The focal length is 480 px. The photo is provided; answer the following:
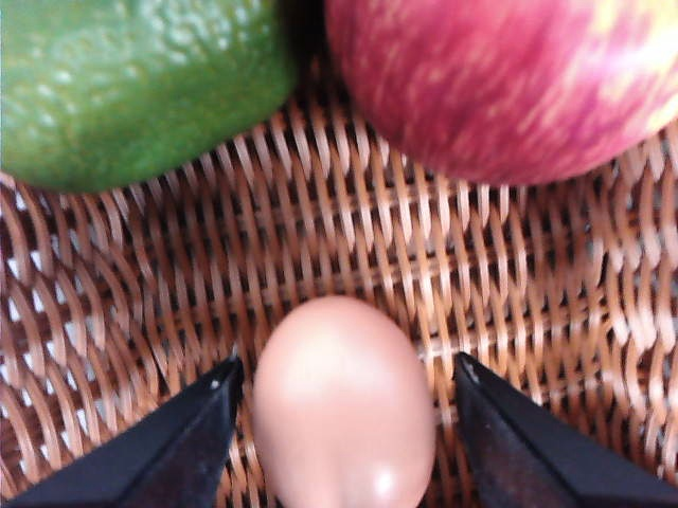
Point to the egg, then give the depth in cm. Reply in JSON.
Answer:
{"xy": [341, 406], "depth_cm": 10.0}

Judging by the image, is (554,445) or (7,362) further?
(7,362)

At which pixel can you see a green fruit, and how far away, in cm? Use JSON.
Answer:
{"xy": [139, 86], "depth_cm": 8.4}

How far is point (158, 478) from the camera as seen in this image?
79mm

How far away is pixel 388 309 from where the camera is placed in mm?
134

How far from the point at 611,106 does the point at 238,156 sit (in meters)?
0.091

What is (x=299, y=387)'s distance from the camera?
101 millimetres

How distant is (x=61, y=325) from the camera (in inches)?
4.60

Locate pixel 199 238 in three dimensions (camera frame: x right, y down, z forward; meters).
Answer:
(-0.042, -0.004, 0.131)

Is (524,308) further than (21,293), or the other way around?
(524,308)

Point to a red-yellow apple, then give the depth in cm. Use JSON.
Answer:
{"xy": [509, 79], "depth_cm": 6.0}

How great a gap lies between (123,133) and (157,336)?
0.065 meters

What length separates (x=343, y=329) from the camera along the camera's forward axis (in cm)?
10.6

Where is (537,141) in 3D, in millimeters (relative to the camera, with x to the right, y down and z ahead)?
(26, -16, 67)

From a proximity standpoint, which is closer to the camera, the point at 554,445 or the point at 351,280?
the point at 554,445

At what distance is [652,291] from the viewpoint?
4.76 inches

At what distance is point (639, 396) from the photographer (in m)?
0.131

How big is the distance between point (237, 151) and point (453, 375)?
0.084 metres

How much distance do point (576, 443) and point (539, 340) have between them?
53 millimetres

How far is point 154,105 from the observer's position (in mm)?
88
